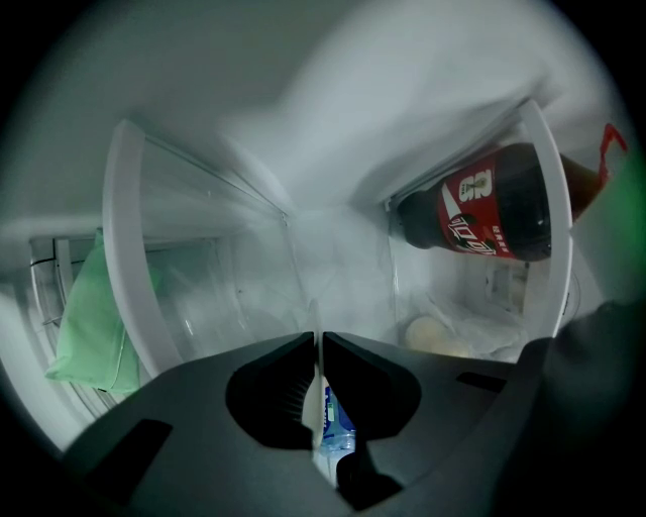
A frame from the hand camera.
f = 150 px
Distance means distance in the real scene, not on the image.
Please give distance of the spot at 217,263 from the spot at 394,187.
14.6 inches.
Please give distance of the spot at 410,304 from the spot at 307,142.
14.3 inches.
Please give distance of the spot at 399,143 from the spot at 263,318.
14.8 inches.
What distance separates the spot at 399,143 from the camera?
3.6 inches.
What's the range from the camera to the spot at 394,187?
7.8 inches.
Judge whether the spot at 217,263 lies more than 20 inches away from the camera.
No.
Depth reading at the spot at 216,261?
11.9 inches.
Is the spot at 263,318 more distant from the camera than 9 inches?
Yes.
